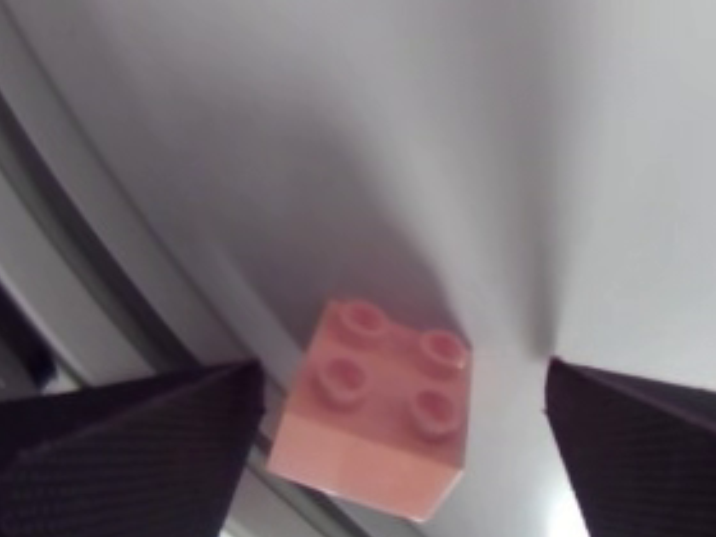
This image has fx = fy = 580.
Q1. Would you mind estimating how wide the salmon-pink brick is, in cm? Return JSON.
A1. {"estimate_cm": 3.1}

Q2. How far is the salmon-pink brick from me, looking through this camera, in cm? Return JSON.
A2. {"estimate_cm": 9.3}

